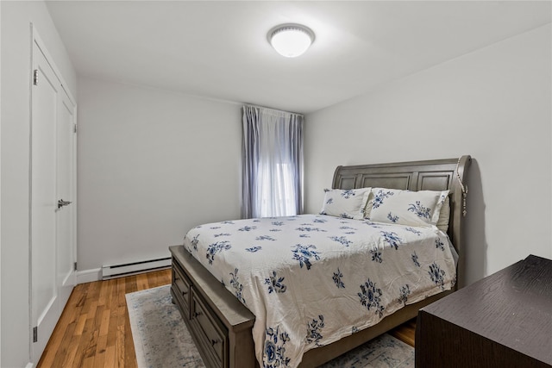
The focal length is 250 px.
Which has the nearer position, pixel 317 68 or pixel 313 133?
pixel 317 68

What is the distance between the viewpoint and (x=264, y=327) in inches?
49.1

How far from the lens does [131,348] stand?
5.79 ft

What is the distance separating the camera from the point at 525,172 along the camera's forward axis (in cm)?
213

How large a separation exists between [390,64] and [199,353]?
10.3ft

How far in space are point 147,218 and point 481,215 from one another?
12.3 ft

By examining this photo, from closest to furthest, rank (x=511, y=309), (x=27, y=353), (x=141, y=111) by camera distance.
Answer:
1. (x=511, y=309)
2. (x=27, y=353)
3. (x=141, y=111)

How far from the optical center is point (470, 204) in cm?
248

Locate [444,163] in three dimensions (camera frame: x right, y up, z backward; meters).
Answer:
(1.71, 0.21, -2.58)

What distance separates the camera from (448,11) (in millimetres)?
1879

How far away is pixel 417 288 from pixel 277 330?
125 cm

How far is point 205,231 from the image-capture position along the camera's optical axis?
2219 millimetres

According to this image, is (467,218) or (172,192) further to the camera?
(172,192)

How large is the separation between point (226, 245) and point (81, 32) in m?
2.18

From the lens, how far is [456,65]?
258cm

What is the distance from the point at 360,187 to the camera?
3402 mm

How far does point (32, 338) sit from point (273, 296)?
1451 mm

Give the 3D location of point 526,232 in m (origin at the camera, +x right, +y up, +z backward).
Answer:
(2.10, -0.40, -2.13)

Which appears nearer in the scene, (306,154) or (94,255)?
(94,255)

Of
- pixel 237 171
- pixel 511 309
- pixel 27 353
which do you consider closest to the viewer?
pixel 511 309

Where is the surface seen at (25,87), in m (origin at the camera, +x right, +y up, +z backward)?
(-1.40, 0.54, -1.42)

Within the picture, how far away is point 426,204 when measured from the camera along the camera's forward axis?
240cm

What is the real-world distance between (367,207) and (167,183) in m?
2.63
